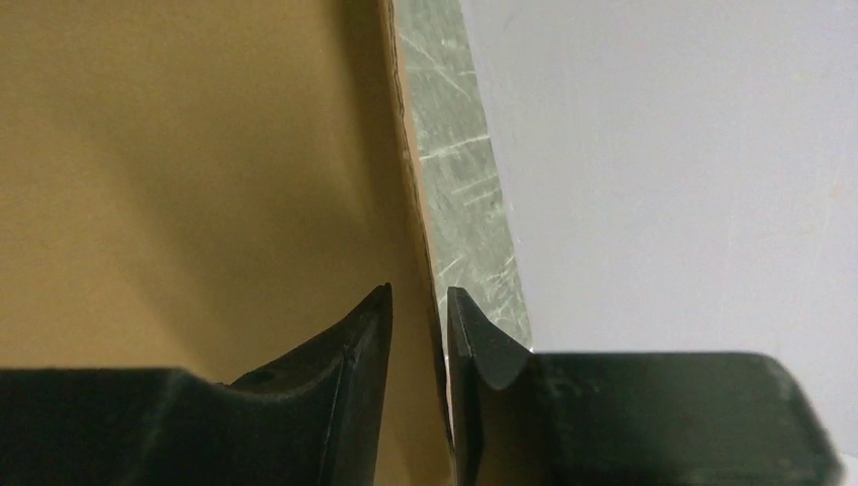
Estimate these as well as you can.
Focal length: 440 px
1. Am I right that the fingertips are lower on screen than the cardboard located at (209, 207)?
yes
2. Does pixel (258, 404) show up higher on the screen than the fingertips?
no
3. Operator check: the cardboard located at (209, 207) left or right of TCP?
left
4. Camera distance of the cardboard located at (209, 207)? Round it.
6 in
